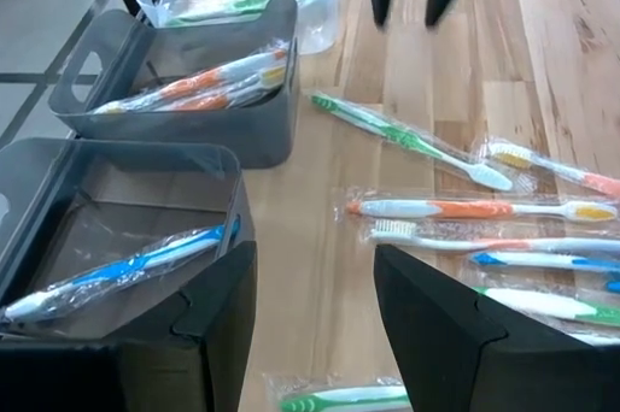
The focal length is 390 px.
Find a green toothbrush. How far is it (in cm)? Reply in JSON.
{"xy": [527, 301], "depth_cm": 24.8}
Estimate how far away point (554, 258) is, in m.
0.259
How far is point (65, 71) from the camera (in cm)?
34.2
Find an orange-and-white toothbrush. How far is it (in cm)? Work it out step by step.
Location: (403, 209)
Edges: (346, 208), (616, 211)
Apparent size = sqrt((616 - 346)**2 + (211 - 208)**2) = 270 px
Physical size ~ 19.0 cm
Distance = focal length * physical size / apparent size = 390 * 19.0 / 270 = 27.4 cm
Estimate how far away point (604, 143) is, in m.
0.305
